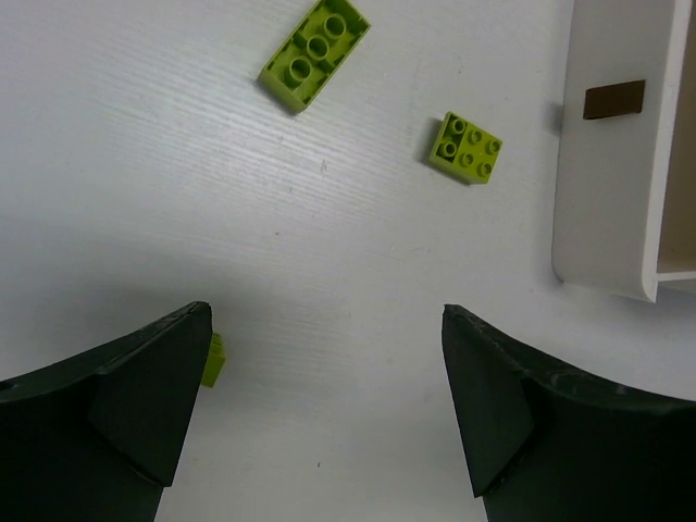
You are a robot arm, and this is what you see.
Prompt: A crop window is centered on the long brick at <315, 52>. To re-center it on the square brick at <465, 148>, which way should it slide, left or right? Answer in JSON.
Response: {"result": "right"}

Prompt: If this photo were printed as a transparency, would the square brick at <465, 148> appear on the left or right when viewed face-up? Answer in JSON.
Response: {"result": "right"}

